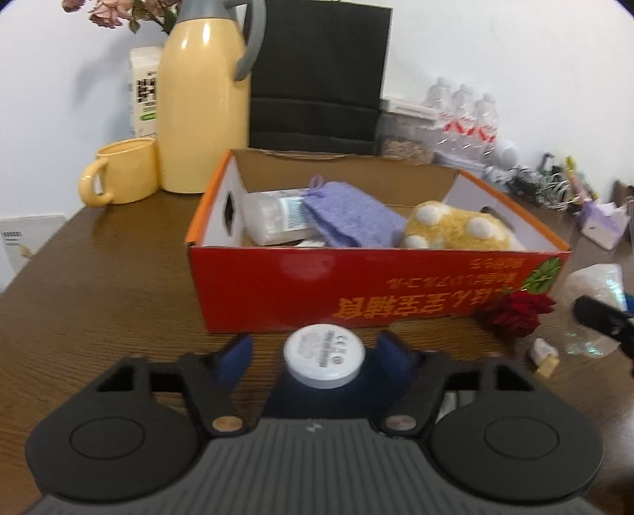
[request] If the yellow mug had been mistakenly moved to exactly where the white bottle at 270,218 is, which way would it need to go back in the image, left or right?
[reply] left
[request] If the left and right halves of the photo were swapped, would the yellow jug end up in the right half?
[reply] yes
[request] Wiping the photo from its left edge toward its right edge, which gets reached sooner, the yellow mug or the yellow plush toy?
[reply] the yellow mug
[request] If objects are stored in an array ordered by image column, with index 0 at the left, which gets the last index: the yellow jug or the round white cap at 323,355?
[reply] the round white cap
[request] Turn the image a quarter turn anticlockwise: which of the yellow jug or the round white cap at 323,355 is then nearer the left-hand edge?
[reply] the yellow jug
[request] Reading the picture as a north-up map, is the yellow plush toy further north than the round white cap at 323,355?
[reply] yes
